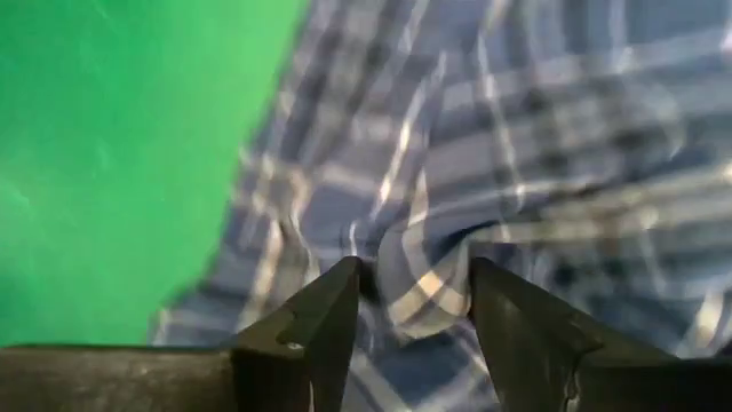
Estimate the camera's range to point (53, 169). roughly 0.197 m
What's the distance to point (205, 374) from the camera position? roughly 0.036 m
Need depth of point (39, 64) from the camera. roughly 0.197 m
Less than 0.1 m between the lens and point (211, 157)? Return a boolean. false
